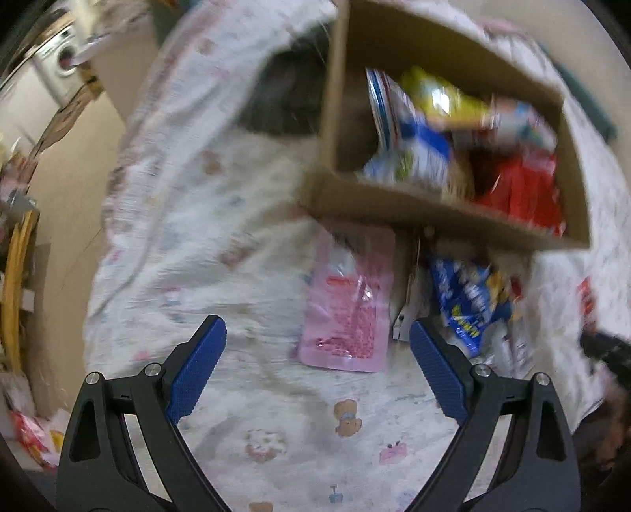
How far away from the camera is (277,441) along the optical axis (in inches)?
4.93

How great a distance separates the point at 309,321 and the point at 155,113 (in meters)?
0.273

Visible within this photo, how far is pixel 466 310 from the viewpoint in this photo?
0.138 metres

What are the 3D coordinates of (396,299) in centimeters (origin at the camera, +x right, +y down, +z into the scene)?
(5.9, 3.5, 17.2)

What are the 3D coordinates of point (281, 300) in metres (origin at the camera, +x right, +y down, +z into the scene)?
(-0.024, 0.032, 0.160)

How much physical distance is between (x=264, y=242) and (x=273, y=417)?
122 millimetres

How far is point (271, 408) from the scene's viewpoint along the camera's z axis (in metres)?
0.136

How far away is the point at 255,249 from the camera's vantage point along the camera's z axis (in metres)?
0.166

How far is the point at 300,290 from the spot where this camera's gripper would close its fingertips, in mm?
36

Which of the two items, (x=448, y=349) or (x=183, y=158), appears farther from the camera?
(x=183, y=158)

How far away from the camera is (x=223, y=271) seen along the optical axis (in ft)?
0.529

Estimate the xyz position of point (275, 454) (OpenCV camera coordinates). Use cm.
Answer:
(-2.8, 13.7, 12.1)

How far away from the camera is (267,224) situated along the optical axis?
0.571ft

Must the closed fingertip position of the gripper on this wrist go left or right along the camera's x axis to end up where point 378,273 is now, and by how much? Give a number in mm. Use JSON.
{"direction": "right", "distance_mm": 45}

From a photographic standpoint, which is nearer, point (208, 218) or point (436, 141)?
point (436, 141)

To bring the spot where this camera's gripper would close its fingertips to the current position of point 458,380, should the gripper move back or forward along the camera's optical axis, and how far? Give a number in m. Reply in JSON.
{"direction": "back", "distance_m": 0.070}

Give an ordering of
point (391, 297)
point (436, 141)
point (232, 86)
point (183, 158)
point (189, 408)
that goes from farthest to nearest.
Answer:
point (232, 86) > point (183, 158) > point (391, 297) > point (436, 141) > point (189, 408)

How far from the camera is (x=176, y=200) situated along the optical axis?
0.614ft

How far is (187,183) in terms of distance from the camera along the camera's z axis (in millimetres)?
191

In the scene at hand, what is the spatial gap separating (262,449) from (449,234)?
0.217 m

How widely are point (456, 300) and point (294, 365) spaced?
0.381 ft

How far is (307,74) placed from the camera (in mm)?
198

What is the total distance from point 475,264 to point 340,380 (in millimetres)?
128

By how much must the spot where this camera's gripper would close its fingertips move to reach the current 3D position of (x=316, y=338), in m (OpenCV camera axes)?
(0.000, 0.022, 0.024)

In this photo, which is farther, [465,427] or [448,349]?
[448,349]

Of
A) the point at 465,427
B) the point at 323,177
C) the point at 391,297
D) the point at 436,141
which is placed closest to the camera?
the point at 465,427

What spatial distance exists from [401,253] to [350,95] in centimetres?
16.6
